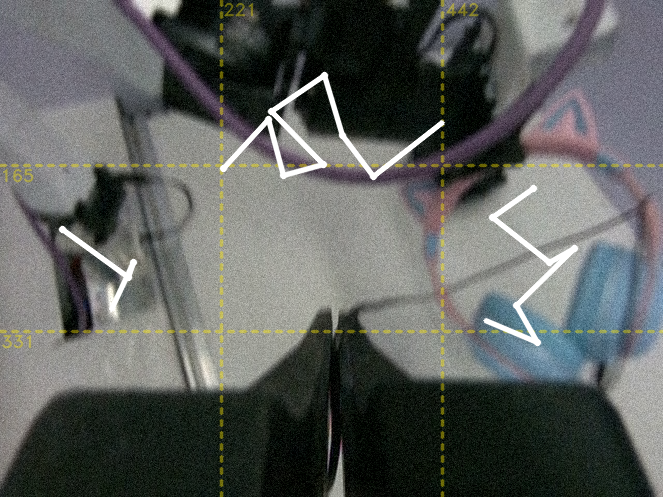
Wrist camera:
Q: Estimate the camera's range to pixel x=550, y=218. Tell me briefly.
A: The camera is separated from pixel x=550, y=218 by 0.671 m.
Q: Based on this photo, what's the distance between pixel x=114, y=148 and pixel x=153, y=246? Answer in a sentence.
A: Measured in 3D, the distance from pixel x=114, y=148 to pixel x=153, y=246 is 0.190 m.
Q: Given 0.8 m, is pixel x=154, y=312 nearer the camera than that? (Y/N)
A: Y
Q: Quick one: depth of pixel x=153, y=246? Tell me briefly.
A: The image puts pixel x=153, y=246 at a depth of 0.583 m.
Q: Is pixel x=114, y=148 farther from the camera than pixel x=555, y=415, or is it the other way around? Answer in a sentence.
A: Between pixel x=555, y=415 and pixel x=114, y=148, the one that lies farther from the camera is pixel x=114, y=148.
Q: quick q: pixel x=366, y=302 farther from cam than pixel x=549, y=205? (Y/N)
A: N
